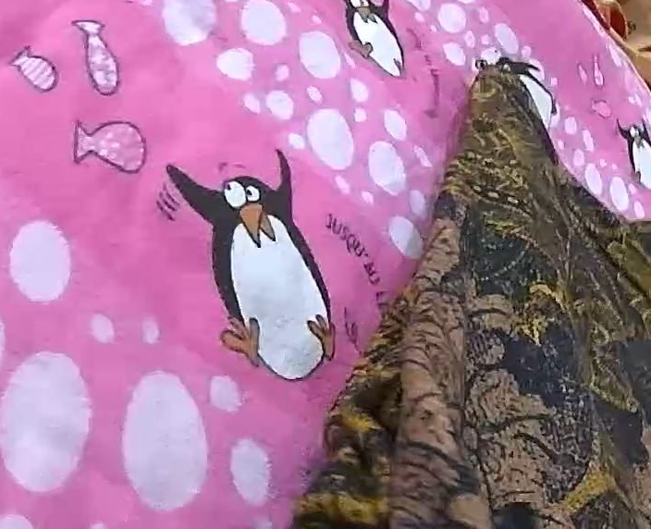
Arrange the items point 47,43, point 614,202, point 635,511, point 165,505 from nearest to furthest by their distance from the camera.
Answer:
point 165,505 → point 47,43 → point 635,511 → point 614,202

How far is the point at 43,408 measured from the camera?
8.2cm

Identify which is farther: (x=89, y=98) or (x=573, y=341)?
(x=573, y=341)

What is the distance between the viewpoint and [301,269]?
0.137 m

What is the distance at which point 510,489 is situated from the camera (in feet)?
0.377

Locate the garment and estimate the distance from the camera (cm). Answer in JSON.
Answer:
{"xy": [583, 400], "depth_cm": 14.5}

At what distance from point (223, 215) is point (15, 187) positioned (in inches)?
1.93

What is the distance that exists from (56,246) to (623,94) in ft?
1.213

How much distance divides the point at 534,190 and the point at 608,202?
14.6 centimetres

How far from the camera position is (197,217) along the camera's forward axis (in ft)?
0.406

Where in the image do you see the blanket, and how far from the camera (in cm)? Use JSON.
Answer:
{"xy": [1, 215], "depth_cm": 9.1}

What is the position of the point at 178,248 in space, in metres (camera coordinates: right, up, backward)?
(-0.031, 0.004, -0.116)

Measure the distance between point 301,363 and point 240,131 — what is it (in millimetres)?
64

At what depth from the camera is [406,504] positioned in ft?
0.287

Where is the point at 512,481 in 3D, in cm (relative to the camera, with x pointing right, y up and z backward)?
(4.2, -4.9, -11.7)

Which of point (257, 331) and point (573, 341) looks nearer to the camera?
point (257, 331)

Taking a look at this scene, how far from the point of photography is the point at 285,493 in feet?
0.344

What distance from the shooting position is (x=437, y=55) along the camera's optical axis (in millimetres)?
255

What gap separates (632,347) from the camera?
0.696 ft
